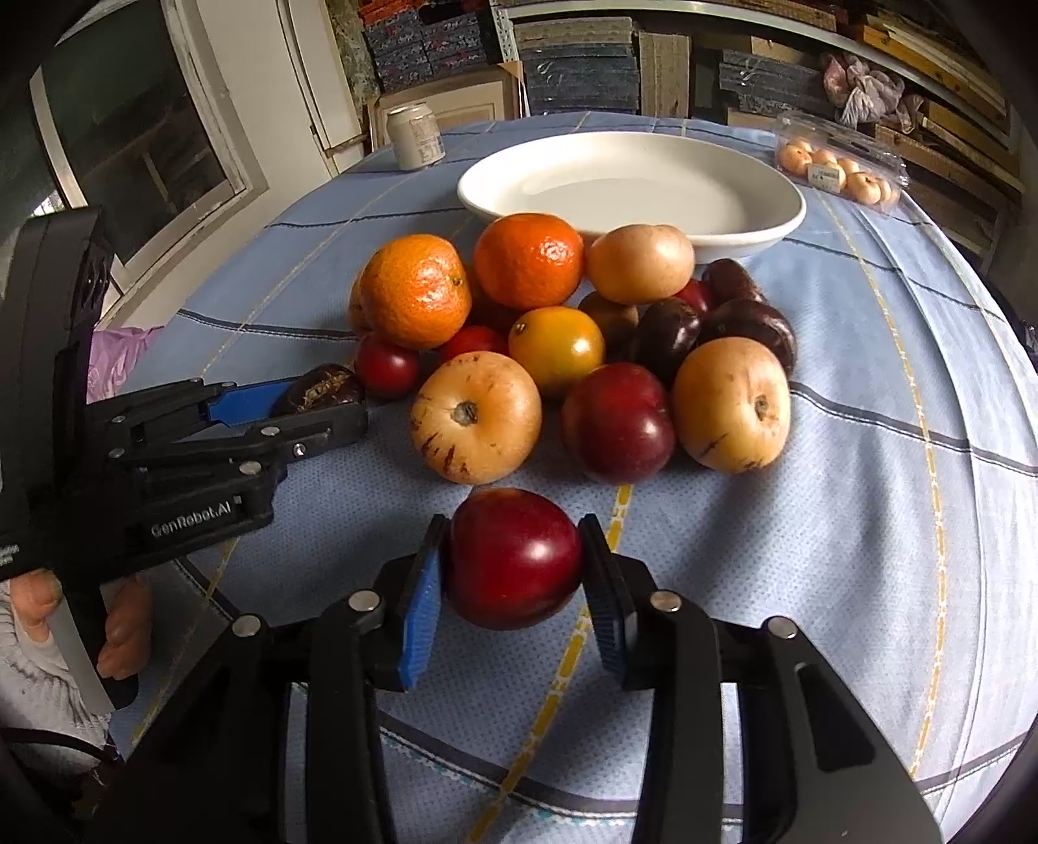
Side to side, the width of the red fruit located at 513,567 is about 0.04 meters.
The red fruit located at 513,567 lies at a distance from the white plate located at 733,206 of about 0.30 meters.
